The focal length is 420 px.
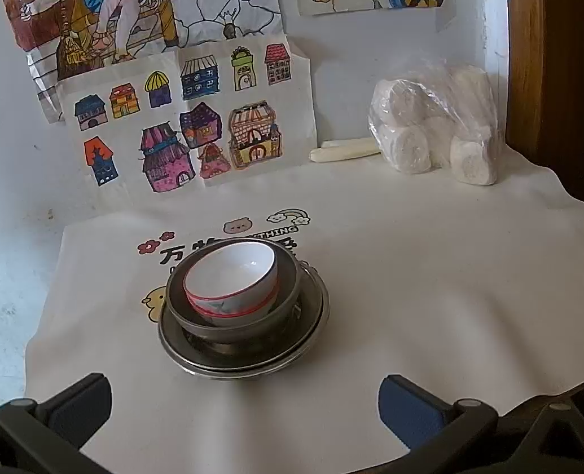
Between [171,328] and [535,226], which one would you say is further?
[535,226]

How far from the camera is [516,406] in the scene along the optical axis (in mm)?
302

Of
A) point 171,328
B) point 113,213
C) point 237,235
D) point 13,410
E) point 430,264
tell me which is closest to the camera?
point 13,410

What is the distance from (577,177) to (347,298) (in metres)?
0.556

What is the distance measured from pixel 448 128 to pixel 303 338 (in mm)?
403

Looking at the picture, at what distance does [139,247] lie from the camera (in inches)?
22.30

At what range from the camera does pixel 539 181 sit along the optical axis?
0.571 m

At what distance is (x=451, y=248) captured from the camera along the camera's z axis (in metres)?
0.483

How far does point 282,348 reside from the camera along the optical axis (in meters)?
0.351

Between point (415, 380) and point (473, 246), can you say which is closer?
point (415, 380)

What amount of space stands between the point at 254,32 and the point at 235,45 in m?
0.035

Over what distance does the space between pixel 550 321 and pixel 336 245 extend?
0.889 ft

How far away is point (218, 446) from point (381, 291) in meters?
0.233

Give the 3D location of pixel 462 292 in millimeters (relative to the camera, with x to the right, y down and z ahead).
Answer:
(185, 56, 421)

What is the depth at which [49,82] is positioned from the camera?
51.4 centimetres

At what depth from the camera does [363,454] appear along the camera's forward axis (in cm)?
29.4

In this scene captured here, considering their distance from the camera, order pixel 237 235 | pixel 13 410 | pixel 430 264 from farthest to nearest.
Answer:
pixel 237 235 > pixel 430 264 > pixel 13 410

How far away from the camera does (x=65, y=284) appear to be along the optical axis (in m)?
0.521

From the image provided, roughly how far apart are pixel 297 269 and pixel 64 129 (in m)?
0.442

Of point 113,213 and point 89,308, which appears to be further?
point 113,213

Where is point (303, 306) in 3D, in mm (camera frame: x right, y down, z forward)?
(11, 66, 390)

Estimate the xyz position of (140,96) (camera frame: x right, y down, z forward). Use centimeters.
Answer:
(-22.2, -21.6, 57.4)

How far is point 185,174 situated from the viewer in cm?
66.4
